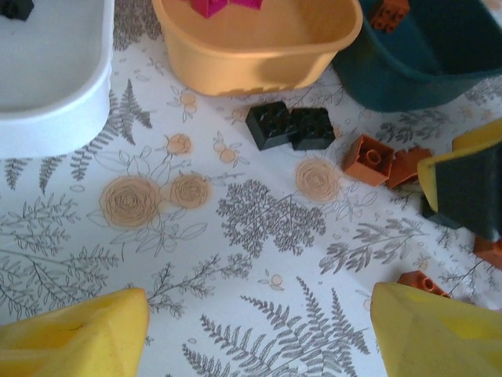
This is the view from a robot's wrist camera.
<question>In 3D, how far are the fingertips from the orange-brown lego at (369, 159)? Round it.</question>
<answer>That's about 19 centimetres.</answer>
<question>Which is closer to the manipulator's fingertips, the white tray at (55, 54) or the dark teal tray at (445, 47)?</question>
<answer>It's the white tray that's closer.</answer>
<question>How far is it, along the gripper's heading, from the fingertips to the orange-brown brick at (416, 279)? Round it.</question>
<answer>Close to 10 centimetres.</answer>
<question>how much do we shift the wrist sideways to center the fingers on the orange-brown brick at (416, 279)
Round it.</question>
<answer>12 centimetres to the right, approximately.</answer>
